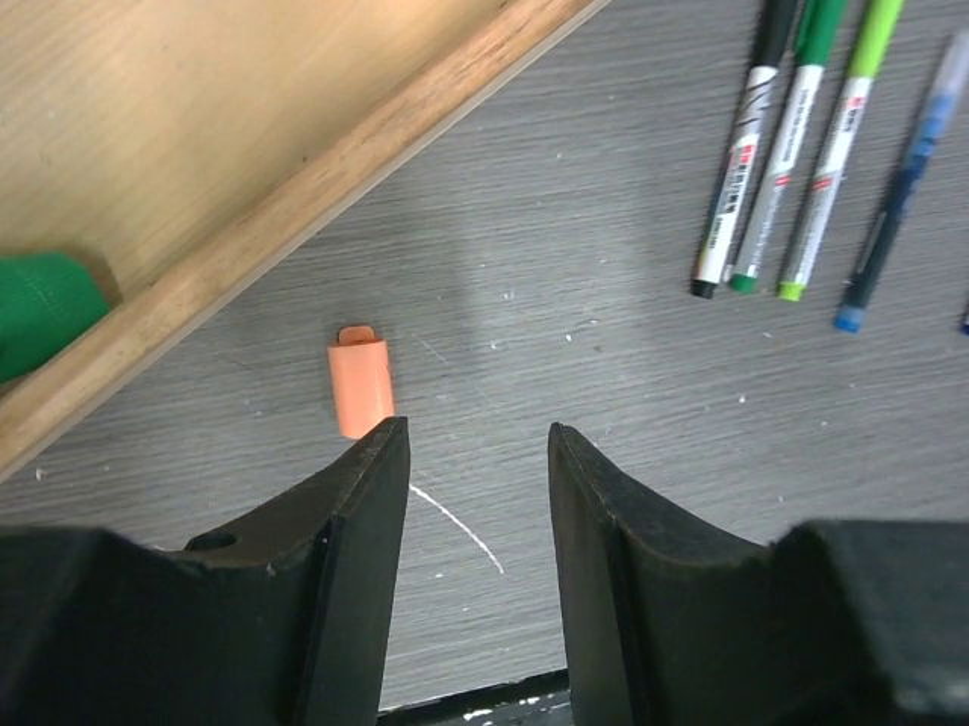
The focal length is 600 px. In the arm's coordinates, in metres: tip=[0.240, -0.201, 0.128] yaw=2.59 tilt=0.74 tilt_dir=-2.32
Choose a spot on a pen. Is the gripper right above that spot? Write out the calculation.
Pen: at (947, 86)
Where the gripper would land: (431, 361)
Gap right in the image ≈ 0.232 m
Gap up in the image ≈ 0.125 m
Image right, in the arm's axes = (cos(yaw), sin(yaw)) = (cos(2.59), sin(2.59)) = (-0.852, 0.524)
Image up, in the arm's axes = (-sin(yaw), cos(yaw)) = (-0.524, -0.852)
Move = gap right * image right + gap up * image up = 0.232 * (-0.852, 0.524) + 0.125 * (-0.524, -0.852) = (-0.263, 0.015) m
New position = tip + move = (0.240, -0.201) + (-0.263, 0.015) = (-0.023, -0.186) m
Length of the move = sqrt((-0.263)^2 + 0.015^2) = 0.263 m
Lined up (within 0.02 m)? 0.263 >= 0.02, so no
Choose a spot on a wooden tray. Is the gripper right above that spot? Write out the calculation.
Wooden tray: at (183, 136)
Where the gripper would land: (431, 361)
Gap right in the image ≈ -0.094 m
Gap up in the image ≈ 0.088 m
Image right, in the arm's axes = (cos(yaw), sin(yaw)) = (cos(2.59), sin(2.59)) = (-0.852, 0.524)
Image up, in the arm's axes = (-sin(yaw), cos(yaw)) = (-0.524, -0.852)
Move = gap right * image right + gap up * image up = -0.094 * (-0.852, 0.524) + 0.088 * (-0.524, -0.852) = (0.034, -0.124) m
New position = tip + move = (0.240, -0.201) + (0.034, -0.124) = (0.274, -0.325) m
Length of the move = sqrt(0.034^2 + (-0.124)^2) = 0.129 m
Lined up (within 0.02 m)? 0.129 >= 0.02, so no
